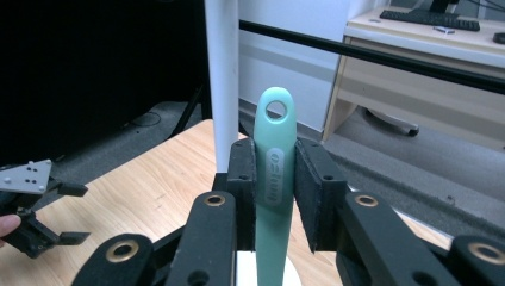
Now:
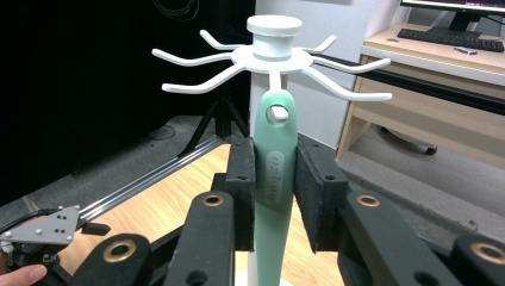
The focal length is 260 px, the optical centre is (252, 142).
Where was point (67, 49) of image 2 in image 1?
[43, 29]
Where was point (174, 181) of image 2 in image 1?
[156, 154]
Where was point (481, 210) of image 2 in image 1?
[459, 186]
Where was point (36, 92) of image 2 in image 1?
[11, 74]
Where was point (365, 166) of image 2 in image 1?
[349, 148]
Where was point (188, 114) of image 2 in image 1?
[174, 100]
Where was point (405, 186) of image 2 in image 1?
[388, 166]
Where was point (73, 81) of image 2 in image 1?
[51, 64]
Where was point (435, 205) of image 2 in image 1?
[416, 183]
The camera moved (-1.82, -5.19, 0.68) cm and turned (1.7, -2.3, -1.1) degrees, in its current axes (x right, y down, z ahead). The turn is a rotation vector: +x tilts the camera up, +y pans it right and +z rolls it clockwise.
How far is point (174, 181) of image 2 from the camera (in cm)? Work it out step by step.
Same point in image 1: (156, 154)
Lens distortion: small
Corrected for the turn = (156, 154) rotated by (-1.7, 2.3, 1.1) degrees = (167, 160)
Shift in y = 160 - 181 = -21 px
Pixels from centre = 160 - 142 = 18 px
Depth = (focal length · move down - pixels from centre · move ahead) / shift = (260 · (-5.19) - 18 · 0.68) / (-21) = (-1349.4 - 12.24) / (-21) = -1361.64 / (-21) = 64.8 cm
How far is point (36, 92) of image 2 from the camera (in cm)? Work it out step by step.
Same point in image 1: (11, 74)
Lens distortion: small
Corrected for the turn = (11, 74) rotated by (-1.7, 2.3, 1.1) degrees = (33, 80)
Shift in y = 80 - 92 = -12 px
Pixels from centre = 80 - 142 = -62 px
Depth = (focal length · move down - pixels from centre · move ahead) / shift = (260 · (-5.19) - (-62) · 0.68) / (-12) = (-1349.4 - (-42.16)) / (-12) = -1307.24 / (-12) = 108.9 cm
